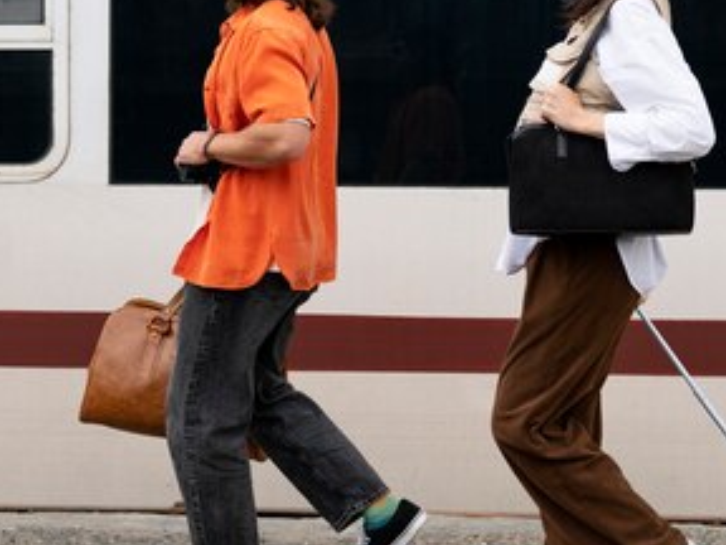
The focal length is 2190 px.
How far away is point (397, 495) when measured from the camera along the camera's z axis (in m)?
6.10

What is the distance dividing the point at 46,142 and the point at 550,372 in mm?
2027

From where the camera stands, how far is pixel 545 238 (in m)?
4.77

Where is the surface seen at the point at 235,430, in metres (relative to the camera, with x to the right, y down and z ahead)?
(-0.31, 0.38, 5.33)

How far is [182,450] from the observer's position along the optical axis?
532 cm

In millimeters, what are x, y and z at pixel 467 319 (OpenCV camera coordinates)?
(289, 129, 6064)

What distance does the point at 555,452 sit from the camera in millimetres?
4707

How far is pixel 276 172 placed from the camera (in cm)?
523

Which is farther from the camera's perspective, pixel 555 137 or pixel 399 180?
pixel 399 180

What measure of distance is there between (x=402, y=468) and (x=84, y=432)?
0.91 metres

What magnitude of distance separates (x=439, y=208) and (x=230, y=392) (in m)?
1.03

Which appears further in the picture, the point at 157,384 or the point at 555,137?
the point at 157,384

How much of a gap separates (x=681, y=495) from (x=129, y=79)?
193 cm

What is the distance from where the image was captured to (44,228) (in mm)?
6184

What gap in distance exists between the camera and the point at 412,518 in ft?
18.0

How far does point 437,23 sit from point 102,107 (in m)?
0.97

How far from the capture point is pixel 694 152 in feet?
15.1

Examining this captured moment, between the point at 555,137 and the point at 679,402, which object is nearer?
the point at 555,137

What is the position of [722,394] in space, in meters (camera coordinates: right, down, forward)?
(0.98, 0.33, 6.00)

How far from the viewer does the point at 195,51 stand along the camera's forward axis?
6.18 metres

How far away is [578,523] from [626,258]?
585mm
